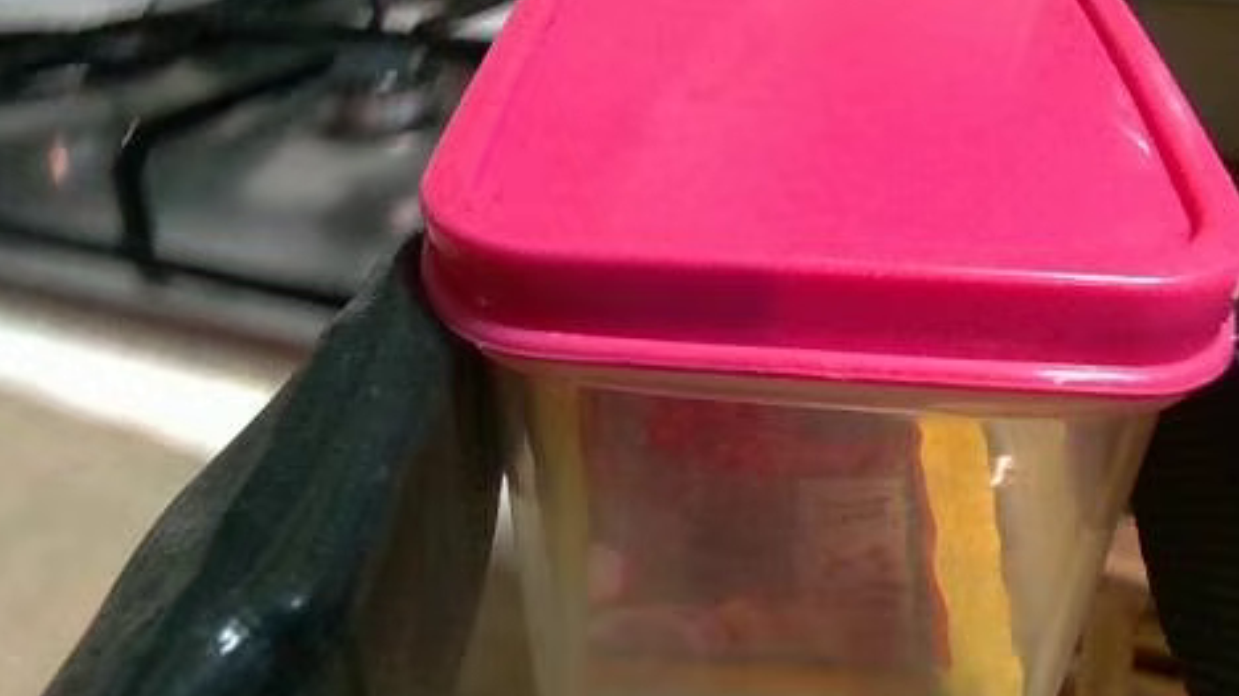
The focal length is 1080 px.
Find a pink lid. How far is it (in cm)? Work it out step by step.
Position in the image: (811, 130)
Endpoints: (460, 111), (1213, 151)
Size in the image = √((1213 - 460)² + (151 - 111)²) = 754 px
Real size ≈ 5.9 cm
Depth = focal length · real size / size in the image = 1080 · 5.9 / 754 = 8.5 cm
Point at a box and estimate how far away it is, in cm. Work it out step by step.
Position in the image: (840, 242)
Endpoints: (439, 307), (1229, 351)
Size in the image = √((1229 - 439)² + (351 - 307)²) = 791 px
Real size ≈ 5.3 cm
Depth = focal length · real size / size in the image = 1080 · 5.3 / 791 = 7.2 cm
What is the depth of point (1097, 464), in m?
0.080
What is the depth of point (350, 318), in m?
0.076
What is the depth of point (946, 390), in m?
0.069
